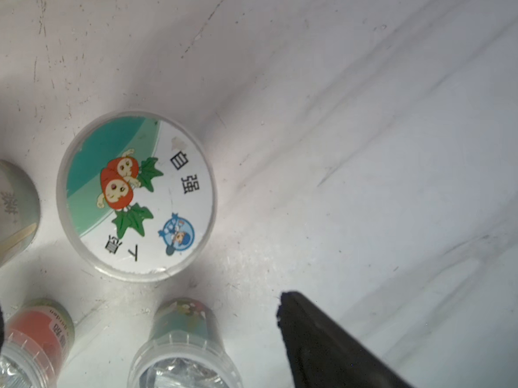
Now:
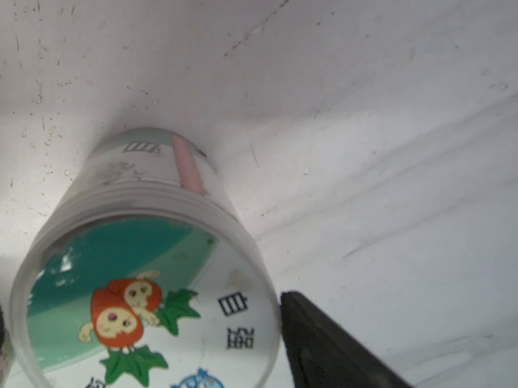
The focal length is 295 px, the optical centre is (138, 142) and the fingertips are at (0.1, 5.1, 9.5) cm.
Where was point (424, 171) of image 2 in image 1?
[353, 101]
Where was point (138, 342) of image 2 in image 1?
[131, 202]
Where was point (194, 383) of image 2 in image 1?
[172, 226]
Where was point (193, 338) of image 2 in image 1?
[163, 191]
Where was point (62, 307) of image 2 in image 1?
[84, 186]
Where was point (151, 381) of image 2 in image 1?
[145, 230]
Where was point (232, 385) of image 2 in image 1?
[195, 221]
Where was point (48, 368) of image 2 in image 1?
[82, 233]
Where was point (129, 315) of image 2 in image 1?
[122, 183]
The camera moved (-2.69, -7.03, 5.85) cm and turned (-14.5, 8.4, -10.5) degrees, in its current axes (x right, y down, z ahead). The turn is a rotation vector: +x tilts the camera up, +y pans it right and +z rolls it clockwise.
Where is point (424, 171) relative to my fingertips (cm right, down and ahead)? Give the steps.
In image 1: (353, 101)
Lens distortion: small
With the camera's turn undone = (353, 101) rotated by (14.5, -8.4, 10.5) degrees = (312, 64)
Disparity in x = 312 - 424 = -112 px
Pixels from centre = 312 - 138 = 174 px
Depth = (focal length * move right - pixels from centre * move ahead) / disparity = (295 * (-2.69) - 174 * 5.85) / (-112) = (-793.55 - 1017.9) / (-112) = -1811.45 / (-112) = 16.2 cm
Right of the camera = (x - centre x) * depth / focal length = (424 - 138) * 16.2 / 295 = 15.7 cm
Down from the camera = (y - centre y) * depth / focal length = (171 - 142) * 16.2 / 295 = 1.6 cm
Offset = (right, down, depth) - fingertips = (15.7, 1.6, 16.2) - (0.1, 5.1, 9.5) = (15.6, -3.5, 6.7) cm
Between the fingers? no
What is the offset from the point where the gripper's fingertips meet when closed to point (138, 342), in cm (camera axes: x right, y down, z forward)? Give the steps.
In image 1: (131, 202)
Lens distortion: small
With the camera's turn undone = (131, 202) rotated by (14.5, -8.4, 10.5) degrees = (84, 121)
Disparity in y = 121 - 342 = -221 px
Pixels from centre = 121 - 142 = -21 px
Depth = (focal length * move down - pixels from centre * move ahead) / disparity = (295 * (-7.03) - (-21) * 5.85) / (-221) = (-2073.85 - (-122.85)) / (-221) = -1951 / (-221) = 8.8 cm
Right of the camera ≈ 0.0 cm
Down from the camera ≈ 5.6 cm
Offset = (right, down, depth) - fingertips = (0.0, 5.6, 8.8) - (0.1, 5.1, 9.5) = (-0.1, 0.5, -0.7) cm
Between the fingers? yes
